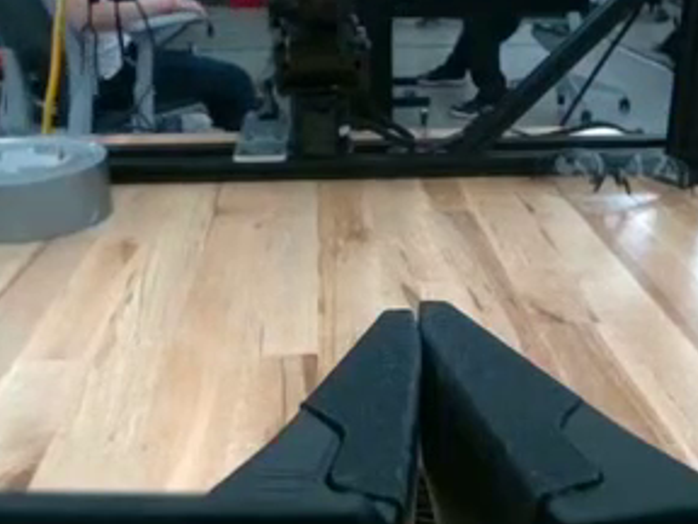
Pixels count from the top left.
Input: Estimate the depth separation of the spot at (265, 171) relative to the spot at (69, 178). (in centimeters)
Output: Around 12.7 cm
Input: How far off is the spot at (464, 486) from whoever took this picture? (in centimeters)
Output: Around 8.1 cm
Input: What depth would a depth sensor at the camera report for the spot at (650, 248)? (in centimeters)
Output: Around 62.6 cm
